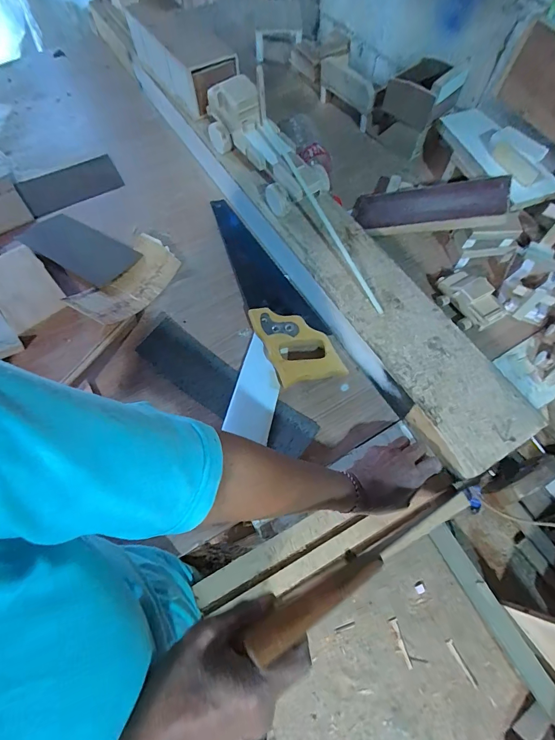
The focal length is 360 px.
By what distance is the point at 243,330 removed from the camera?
562 mm

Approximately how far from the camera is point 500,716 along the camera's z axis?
94.8cm

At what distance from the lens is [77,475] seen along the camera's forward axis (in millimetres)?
166

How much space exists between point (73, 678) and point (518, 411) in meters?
0.483

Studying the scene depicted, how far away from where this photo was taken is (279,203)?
1.818 feet

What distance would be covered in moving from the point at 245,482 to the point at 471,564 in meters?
1.102

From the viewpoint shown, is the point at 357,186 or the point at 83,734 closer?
the point at 83,734

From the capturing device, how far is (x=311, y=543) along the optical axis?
429mm

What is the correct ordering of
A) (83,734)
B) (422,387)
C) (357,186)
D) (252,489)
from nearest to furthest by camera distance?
(83,734) → (252,489) → (422,387) → (357,186)

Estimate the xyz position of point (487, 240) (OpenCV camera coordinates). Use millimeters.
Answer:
(331, -204, 571)

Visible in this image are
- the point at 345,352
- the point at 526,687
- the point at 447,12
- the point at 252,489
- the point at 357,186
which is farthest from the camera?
the point at 526,687

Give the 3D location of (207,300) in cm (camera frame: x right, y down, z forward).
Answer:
(-11.5, -11.4, 58.6)

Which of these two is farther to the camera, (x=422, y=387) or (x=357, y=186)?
(x=357, y=186)

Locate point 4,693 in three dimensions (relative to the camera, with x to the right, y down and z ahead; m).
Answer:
(-0.120, 0.142, 0.156)

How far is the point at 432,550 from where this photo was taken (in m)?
1.098

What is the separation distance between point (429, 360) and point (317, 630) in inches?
37.47

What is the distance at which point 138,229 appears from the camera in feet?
2.175

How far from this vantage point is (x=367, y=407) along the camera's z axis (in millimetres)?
509

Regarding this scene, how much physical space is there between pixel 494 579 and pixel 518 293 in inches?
38.20

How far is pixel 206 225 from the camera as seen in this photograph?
655 millimetres

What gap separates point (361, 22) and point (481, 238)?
84.8 cm

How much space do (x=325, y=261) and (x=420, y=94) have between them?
0.414 m

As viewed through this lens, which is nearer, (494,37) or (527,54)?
(527,54)
